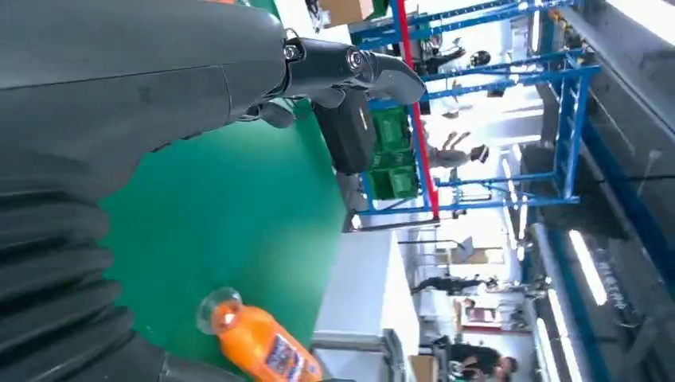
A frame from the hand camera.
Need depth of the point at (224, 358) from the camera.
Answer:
0.442 meters
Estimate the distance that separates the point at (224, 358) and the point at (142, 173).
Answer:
0.257 meters
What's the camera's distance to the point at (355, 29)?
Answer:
2.720 meters
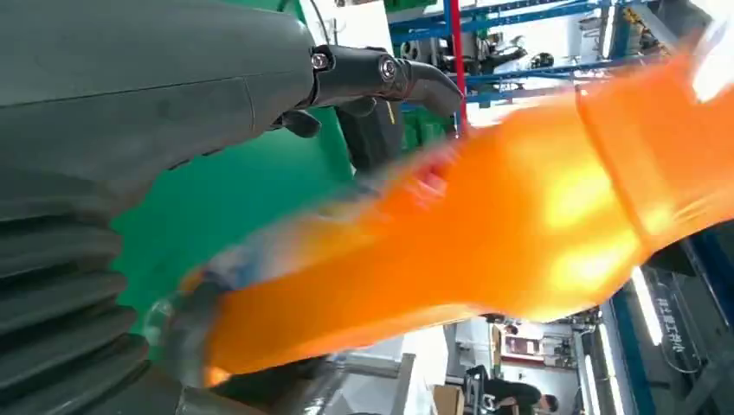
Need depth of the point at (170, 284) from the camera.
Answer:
0.398 meters
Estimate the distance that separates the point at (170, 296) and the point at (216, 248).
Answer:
0.089 meters
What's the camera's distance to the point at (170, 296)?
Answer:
0.396 meters
